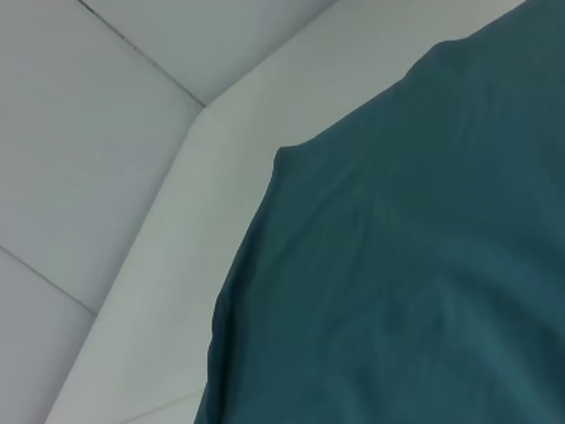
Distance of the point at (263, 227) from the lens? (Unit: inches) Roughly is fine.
Approximately 34 in
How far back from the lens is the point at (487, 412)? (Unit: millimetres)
Approximately 471 mm
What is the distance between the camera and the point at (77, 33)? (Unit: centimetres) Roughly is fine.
Approximately 126 cm
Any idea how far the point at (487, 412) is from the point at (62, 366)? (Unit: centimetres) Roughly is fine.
Approximately 73 cm
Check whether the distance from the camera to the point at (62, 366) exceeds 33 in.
Yes
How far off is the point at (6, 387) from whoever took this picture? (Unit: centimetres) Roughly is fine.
Approximately 104 cm
